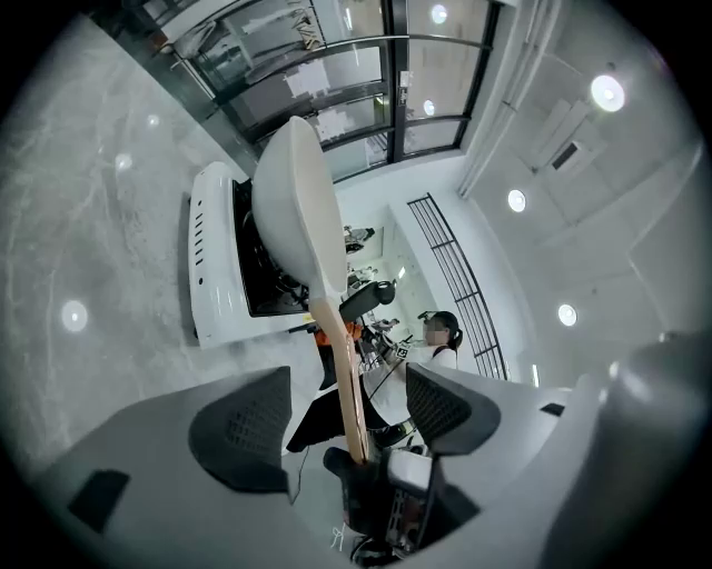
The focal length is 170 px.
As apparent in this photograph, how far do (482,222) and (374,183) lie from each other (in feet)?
10.24

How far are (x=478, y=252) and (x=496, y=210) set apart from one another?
1.20m

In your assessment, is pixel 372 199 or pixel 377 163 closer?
pixel 377 163

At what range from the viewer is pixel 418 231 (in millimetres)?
3981

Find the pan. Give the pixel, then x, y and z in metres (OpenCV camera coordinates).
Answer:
(292, 200), at (-0.056, -0.079, 0.143)

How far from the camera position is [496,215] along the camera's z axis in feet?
10.83

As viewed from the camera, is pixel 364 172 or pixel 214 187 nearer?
pixel 214 187

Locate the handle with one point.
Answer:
(345, 378)

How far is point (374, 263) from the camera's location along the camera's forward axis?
23.278ft

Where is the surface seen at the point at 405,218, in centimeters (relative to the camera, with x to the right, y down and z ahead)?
(139.1, -173.4, 409.2)

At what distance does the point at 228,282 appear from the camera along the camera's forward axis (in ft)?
0.52

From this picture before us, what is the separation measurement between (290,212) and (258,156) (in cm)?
306.9

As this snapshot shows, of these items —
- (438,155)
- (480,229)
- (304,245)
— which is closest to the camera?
(304,245)

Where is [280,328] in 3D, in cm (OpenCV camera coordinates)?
(-10.4, 6.4, 23.1)

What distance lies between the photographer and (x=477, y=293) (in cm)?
347.7

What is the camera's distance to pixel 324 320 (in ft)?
0.60

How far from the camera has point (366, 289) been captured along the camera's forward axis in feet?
3.58

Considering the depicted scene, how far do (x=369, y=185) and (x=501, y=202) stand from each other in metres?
3.22

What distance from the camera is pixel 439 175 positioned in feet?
11.24
